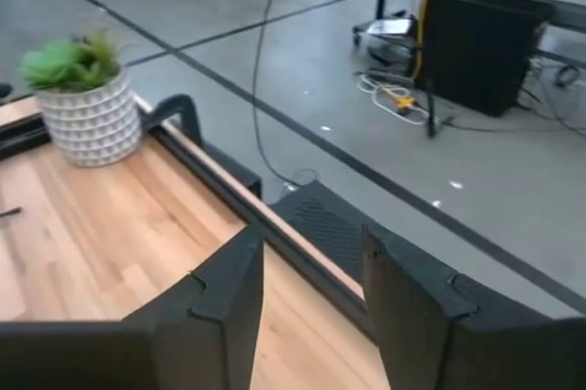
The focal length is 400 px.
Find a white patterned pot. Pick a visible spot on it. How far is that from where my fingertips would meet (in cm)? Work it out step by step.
Where the fingertips would meet: pixel (314, 239), depth ≈ 10.9 cm
White patterned pot: pixel (92, 119), depth ≈ 55.7 cm
Forward = object depth − fingertip depth = 55.7 − 10.9 = 44.8 cm
Right of the fingertips ≈ -26.9 cm
Down from the fingertips ≈ -9.3 cm
Distance = √(forward² + right² + down²) = √(44.8² + (-26.9)² + (-9.3)²) = 53.1 cm
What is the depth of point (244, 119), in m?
2.287
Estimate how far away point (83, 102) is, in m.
0.539
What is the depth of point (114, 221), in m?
0.523
